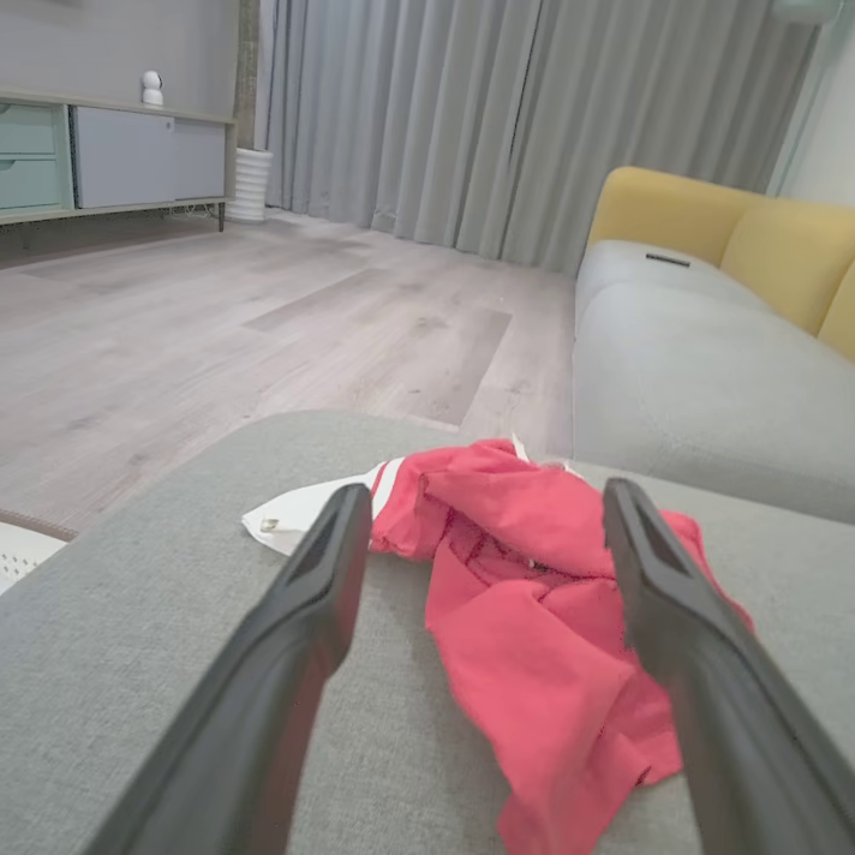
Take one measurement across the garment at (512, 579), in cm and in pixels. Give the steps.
Physical size ≈ 19.1 cm
Edges: (453, 447), (615, 810)
Size in pixels = √((615 − 453)² + (810 − 447)²) = 398 px
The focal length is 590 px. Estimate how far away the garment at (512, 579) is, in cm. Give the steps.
Depth = focal length × physical size ÷ size in pixels = 590 × 19.1 ÷ 398 = 28.3 cm
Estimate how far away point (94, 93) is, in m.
2.284
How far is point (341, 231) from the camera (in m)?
3.532
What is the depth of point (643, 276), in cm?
169.8
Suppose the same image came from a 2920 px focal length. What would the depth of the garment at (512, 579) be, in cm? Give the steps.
Depth = focal length × physical size ÷ size in pixels = 2920 × 19.1 ÷ 398 = 140.1 cm
